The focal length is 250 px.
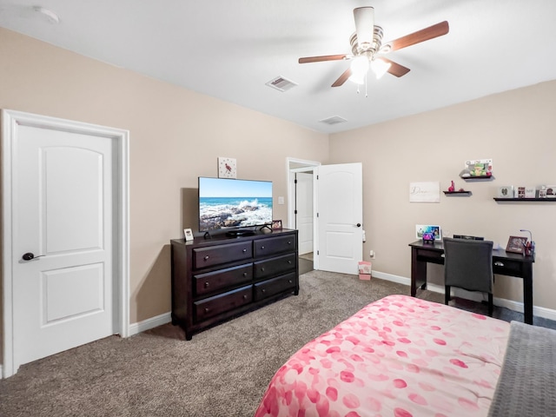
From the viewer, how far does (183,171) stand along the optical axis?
2916 millimetres

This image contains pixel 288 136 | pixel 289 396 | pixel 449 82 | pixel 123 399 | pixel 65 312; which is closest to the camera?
pixel 289 396

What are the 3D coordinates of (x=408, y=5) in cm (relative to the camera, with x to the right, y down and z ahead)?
(90, -139, 170)

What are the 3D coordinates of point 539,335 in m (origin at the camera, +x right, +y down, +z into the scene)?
(1.37, 0.67, 1.30)

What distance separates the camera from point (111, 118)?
2422mm

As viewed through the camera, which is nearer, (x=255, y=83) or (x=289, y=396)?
(x=289, y=396)

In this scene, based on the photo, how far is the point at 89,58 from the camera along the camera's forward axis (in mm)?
2293

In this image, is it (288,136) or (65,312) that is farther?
(288,136)

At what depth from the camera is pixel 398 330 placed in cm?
139

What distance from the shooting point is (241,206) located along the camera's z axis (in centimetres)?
318

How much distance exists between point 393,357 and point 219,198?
233 cm

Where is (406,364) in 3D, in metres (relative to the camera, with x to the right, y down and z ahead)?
(0.57, 0.69, 1.10)

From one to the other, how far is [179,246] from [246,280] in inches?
33.6

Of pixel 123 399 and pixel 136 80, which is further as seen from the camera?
pixel 136 80

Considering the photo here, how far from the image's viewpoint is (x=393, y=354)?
3.85 ft

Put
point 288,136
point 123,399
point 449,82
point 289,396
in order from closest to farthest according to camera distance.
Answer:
point 289,396, point 123,399, point 449,82, point 288,136

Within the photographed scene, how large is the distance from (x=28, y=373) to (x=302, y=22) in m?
3.47

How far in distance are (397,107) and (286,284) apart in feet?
9.70

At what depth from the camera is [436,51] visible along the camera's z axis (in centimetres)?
222

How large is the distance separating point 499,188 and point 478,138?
0.72 m

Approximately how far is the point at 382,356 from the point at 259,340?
5.09ft

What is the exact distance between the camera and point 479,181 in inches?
129

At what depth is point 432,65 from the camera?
2.45m
